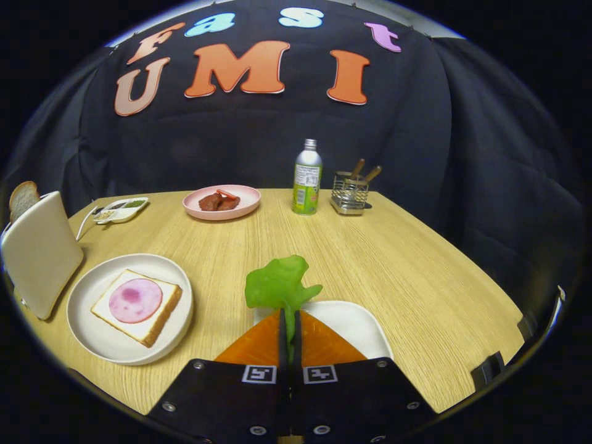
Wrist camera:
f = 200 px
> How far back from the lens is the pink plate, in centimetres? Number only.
42.0
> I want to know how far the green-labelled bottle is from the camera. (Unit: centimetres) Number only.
45.6
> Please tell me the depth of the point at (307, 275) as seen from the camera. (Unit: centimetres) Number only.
28.6
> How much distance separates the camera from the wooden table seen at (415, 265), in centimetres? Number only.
32.0
